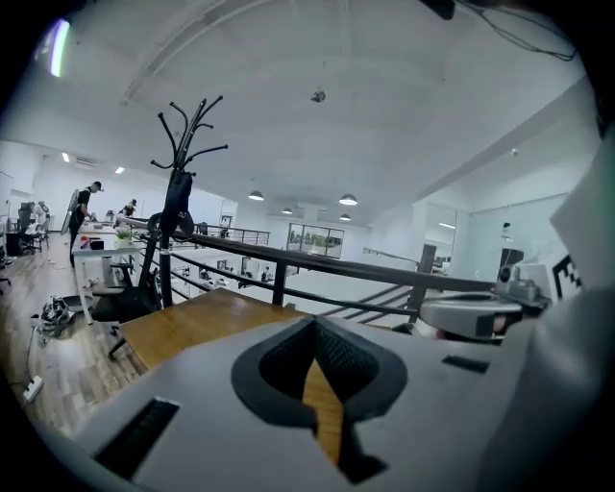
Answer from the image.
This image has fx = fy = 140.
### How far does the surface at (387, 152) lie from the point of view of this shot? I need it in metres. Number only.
3.036

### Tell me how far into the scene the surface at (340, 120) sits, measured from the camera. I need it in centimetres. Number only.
245.8

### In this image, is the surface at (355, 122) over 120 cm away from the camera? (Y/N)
Y

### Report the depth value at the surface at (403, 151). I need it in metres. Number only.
2.822

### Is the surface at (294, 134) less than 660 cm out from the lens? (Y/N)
Y

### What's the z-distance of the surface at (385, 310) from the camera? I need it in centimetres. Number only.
73.4

